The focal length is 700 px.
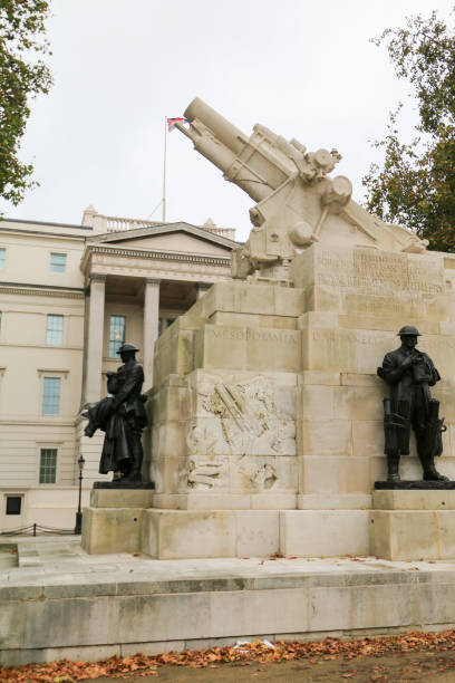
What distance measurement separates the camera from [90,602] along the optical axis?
7109 millimetres

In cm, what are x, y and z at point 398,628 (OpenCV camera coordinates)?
(197, 331, 805)

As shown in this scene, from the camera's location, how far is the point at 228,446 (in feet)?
34.4

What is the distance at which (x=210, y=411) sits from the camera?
10.5 m

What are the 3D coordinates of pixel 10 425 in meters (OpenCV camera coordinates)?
(-15.95, 6.19, 51.41)

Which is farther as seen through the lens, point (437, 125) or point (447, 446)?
point (437, 125)

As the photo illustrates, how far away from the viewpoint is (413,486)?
1033 cm

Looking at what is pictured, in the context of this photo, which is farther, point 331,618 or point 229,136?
point 229,136

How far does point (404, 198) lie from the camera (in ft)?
93.7

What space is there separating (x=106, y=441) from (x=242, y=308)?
131 inches

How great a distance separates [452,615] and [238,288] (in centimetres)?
580

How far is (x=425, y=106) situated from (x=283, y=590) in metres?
25.4

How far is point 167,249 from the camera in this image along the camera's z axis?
52.8 metres

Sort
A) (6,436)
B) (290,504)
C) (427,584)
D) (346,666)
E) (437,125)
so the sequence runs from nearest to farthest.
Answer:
(346,666) → (427,584) → (290,504) → (437,125) → (6,436)

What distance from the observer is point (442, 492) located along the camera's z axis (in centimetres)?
1036

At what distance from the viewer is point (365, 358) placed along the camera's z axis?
447 inches

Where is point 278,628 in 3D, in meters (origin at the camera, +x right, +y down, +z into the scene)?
(0.56, 3.17, 7.72)

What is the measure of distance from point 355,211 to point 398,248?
1.17m

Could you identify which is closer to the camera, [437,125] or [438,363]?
[438,363]

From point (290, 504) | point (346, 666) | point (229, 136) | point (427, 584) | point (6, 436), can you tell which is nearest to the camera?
point (346, 666)

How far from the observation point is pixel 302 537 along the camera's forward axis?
10.0 m

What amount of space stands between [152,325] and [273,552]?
138 feet

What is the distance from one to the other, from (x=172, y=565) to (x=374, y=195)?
2333cm
